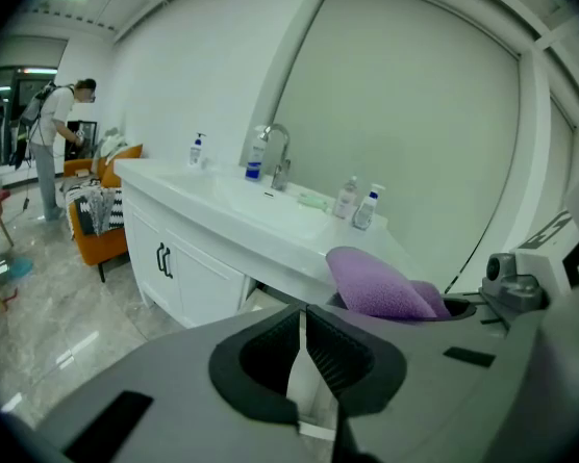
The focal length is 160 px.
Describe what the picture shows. A gripper's camera looks out on a white sink counter with a faucet and several bottles, with a purple object near the gripper and a person standing by an orange chair in the background.
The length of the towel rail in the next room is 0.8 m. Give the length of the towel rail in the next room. The towel rail in the next room is 0.8 m long.
The spot at pixel (364,92) is how far from the camera? Close to 608 millimetres.
which of the spot at pixel (417,300) and the spot at pixel (419,231) does the camera see from farther away the spot at pixel (419,231)
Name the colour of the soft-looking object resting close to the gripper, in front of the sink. It is purple.
Is the spot at pixel (305,292) or the faucet @ (280,176) the nearer one? The spot at pixel (305,292), it seems.
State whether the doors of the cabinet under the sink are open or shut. Shut
